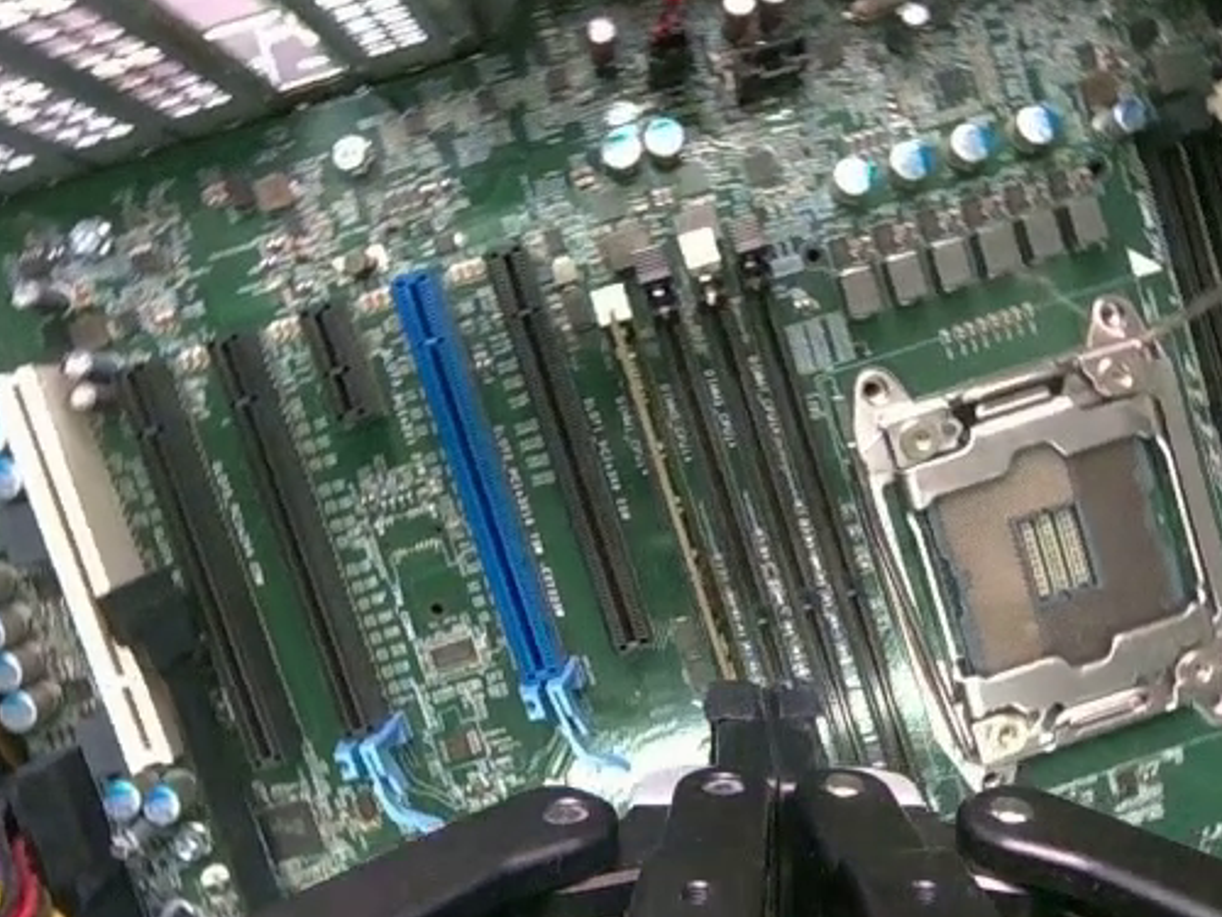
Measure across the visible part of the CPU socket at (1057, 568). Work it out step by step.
Actual size: about 8.4 cm
Endpoints: (1002, 377), (1104, 731)
Size in the image = sqrt((1104 - 1002)^2 + (731 - 377)^2) = 368 px
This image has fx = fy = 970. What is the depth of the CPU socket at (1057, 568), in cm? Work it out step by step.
Depth = focal length * actual size / size in the image = 970 * 8.4 / 368 = 22.1 cm
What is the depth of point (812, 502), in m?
0.214
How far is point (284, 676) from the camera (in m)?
0.213
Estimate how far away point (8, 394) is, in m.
0.193
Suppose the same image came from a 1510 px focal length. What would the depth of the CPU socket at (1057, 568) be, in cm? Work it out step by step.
Depth = focal length * actual size / size in the image = 1510 * 8.4 / 368 = 34.5 cm
